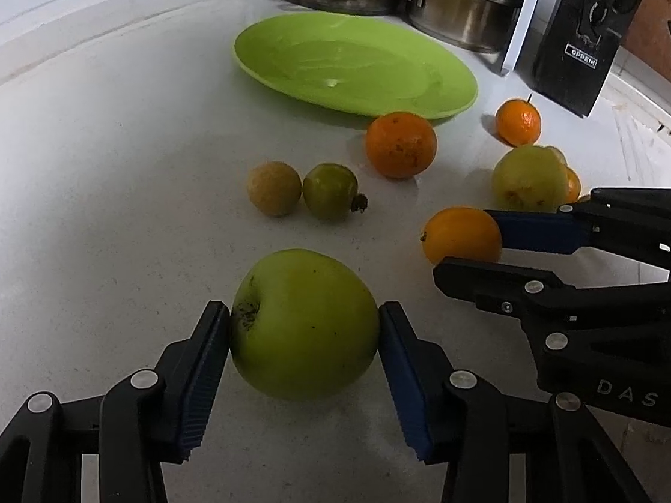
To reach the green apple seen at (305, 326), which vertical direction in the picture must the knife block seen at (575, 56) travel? Down
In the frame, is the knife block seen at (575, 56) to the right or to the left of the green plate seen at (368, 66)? Right
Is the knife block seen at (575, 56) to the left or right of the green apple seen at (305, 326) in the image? Right
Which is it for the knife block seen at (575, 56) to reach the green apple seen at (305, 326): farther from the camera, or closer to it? Closer
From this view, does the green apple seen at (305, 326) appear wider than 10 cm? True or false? False
